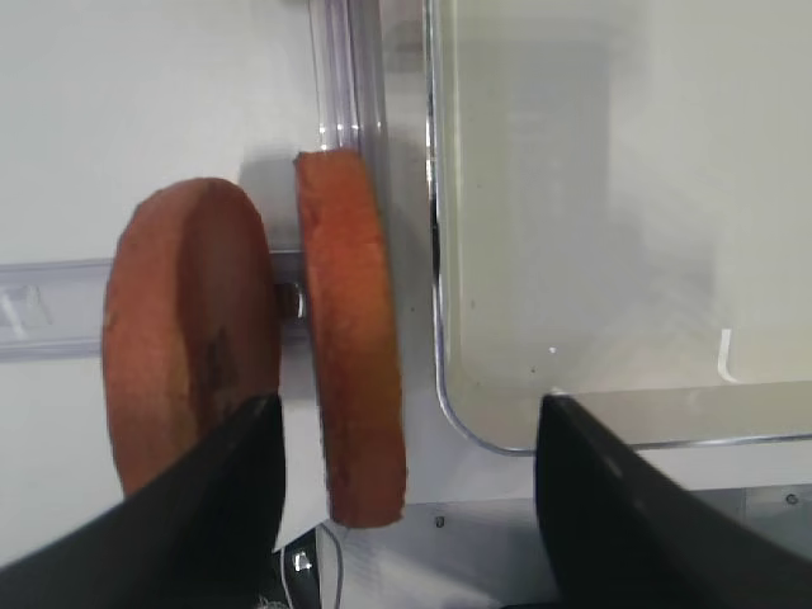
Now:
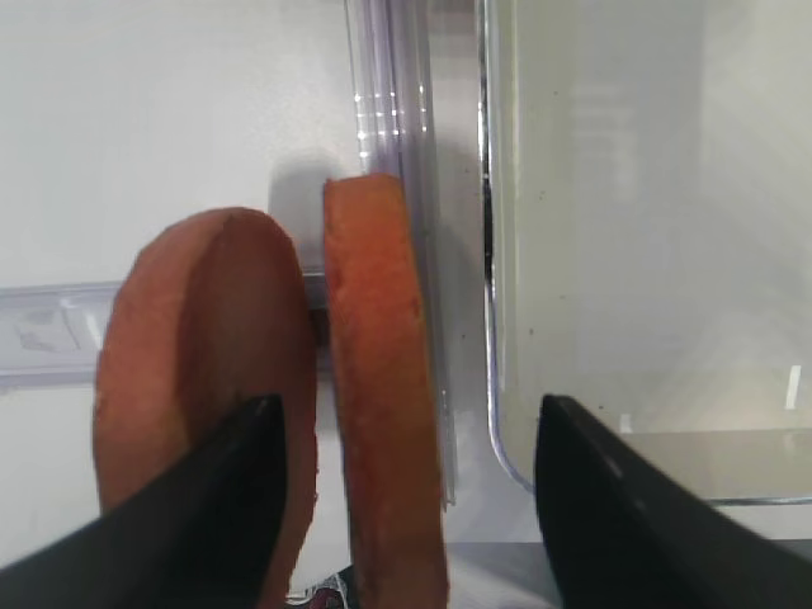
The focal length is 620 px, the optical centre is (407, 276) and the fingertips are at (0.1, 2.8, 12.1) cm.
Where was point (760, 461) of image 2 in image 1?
[669, 412]
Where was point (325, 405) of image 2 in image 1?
[288, 372]
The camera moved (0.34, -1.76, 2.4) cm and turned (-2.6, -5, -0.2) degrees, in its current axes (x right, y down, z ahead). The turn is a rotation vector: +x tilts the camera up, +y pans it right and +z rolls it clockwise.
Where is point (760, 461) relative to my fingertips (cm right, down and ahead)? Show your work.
In image 1: (669, 412)
Lens distortion: small
Without the rotation = (669, 412) rotated by (2.6, 5, 0.2) degrees = (732, 389)
Parallax in y = 389 - 461 = -72 px
Pixels from centre = 389 - 276 = 113 px
Depth = (focal length * move down - pixels from centre * move ahead) / parallax = (620 * (-1.76) - 113 * 2.4) / (-72) = (-1091.2 - 271.2) / (-72) = -1362.4 / (-72) = 18.9 cm
Right of the camera: about 10.6 cm
Down from the camera: about 5.6 cm
From the fingertips = (right, down, depth) - fingertips = (10.6, 5.6, 18.9) - (0.1, 2.8, 12.1) = (10.5, 2.8, 6.8) cm
Would the fingertips close on that exact spot? no
